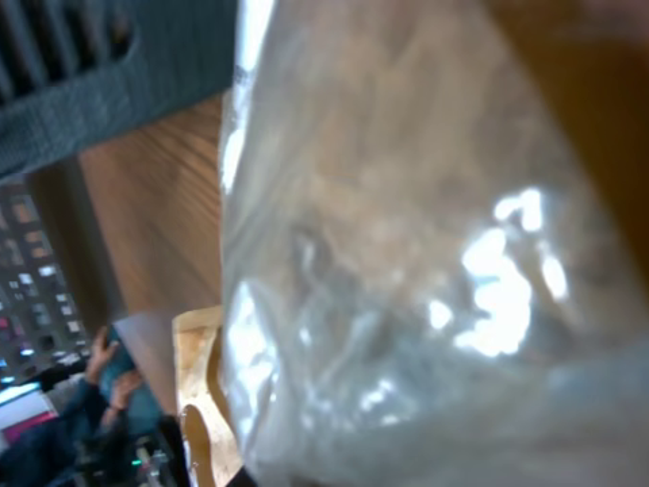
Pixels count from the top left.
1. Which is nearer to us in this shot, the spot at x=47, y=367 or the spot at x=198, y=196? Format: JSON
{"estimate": "spot at x=198, y=196"}
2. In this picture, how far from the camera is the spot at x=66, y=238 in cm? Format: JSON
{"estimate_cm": 44.1}
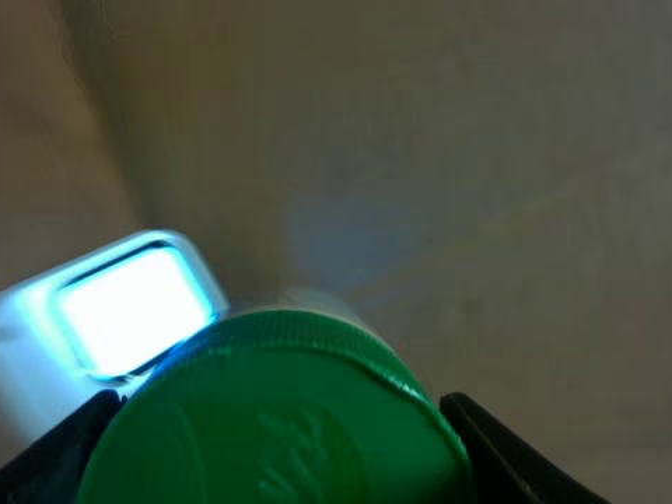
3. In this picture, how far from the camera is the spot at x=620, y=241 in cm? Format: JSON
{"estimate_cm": 36.1}
